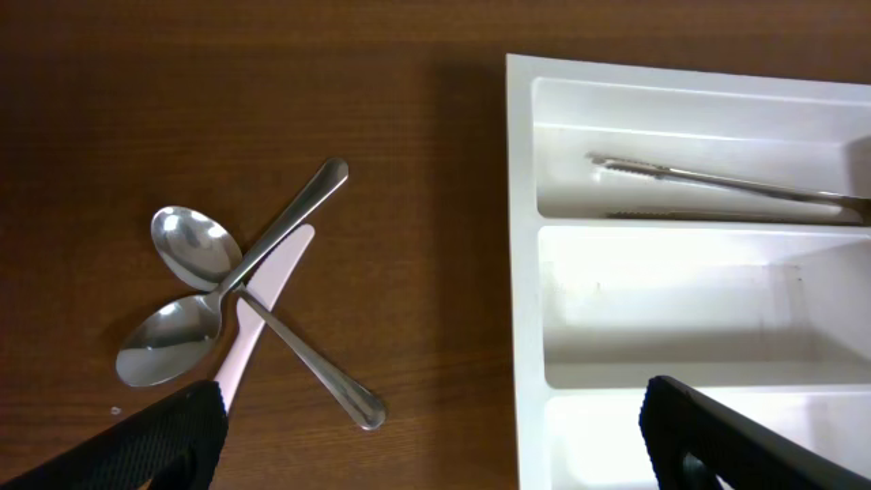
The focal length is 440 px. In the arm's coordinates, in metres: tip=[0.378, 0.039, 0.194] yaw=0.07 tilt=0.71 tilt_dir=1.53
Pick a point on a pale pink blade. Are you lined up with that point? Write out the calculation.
Pale pink blade: pixel (266, 294)
Spot straight below the gripper: (405, 373)
Gap right in the image ≈ -0.093 m
Gap up in the image ≈ 0.049 m
Image right, in the arm's axes = (cos(yaw), sin(yaw)) = (cos(0.07), sin(0.07)) = (0.998, 0.070)
Image up, in the arm's axes = (-sin(yaw), cos(yaw)) = (-0.070, 0.998)
Move = gap right × image right + gap up × image up = -0.093 × (0.998, 0.070) + 0.049 × (-0.070, 0.998) = (-0.096, 0.042) m
New position = tip + move = (0.378, 0.039) + (-0.096, 0.042) = (0.282, 0.081) m
Distance to move = √((-0.096)² + 0.042²) = 0.105 m
Lined up (within 0.02 m)? 0.105 ≥ 0.02, so no
